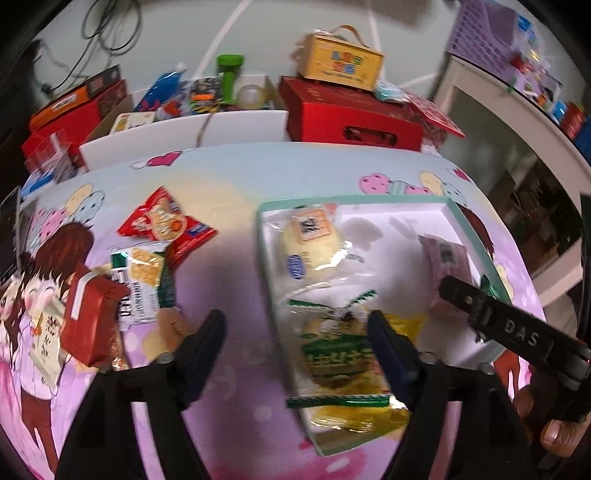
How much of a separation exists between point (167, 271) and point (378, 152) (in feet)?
1.285

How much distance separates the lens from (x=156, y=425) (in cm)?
4.0

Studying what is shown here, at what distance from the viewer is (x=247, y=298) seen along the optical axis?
195 millimetres

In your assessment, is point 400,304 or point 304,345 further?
point 400,304

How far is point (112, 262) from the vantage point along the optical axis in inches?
5.73

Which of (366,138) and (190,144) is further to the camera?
(366,138)

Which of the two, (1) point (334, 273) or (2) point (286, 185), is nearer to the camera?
(1) point (334, 273)

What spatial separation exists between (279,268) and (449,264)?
181mm

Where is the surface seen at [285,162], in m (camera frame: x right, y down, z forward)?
(-0.013, -0.133, 0.312)

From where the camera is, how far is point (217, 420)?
0.437ft

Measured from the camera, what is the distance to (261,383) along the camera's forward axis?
0.513 feet

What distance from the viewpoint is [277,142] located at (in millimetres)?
346

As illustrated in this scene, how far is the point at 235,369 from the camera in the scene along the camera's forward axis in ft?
0.524

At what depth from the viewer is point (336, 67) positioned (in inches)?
16.66

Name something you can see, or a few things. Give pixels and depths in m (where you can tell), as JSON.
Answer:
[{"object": "green-and-white cracker pack", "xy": [142, 283], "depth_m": 0.152}, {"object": "red snack packet", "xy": [166, 225], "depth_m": 0.180}, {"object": "red box", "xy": [91, 319]}, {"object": "green-and-white packet", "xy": [332, 355], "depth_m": 0.136}, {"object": "counter", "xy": [236, 185], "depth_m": 0.271}]

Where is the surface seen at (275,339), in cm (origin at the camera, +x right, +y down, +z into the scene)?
(-1.5, 7.1, 17.8)

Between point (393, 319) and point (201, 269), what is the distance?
0.174 metres

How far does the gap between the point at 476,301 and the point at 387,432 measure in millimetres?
112
